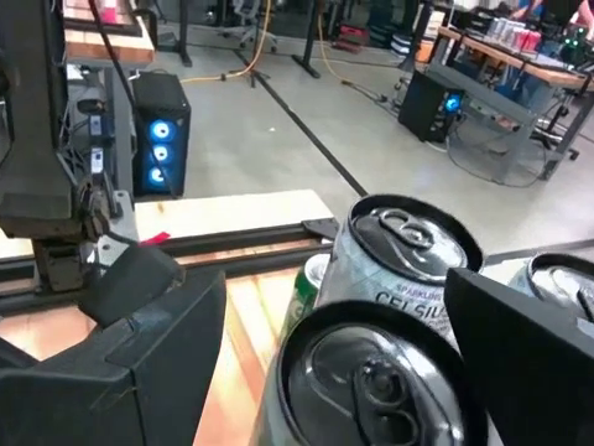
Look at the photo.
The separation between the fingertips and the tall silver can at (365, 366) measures 21 millimeters.
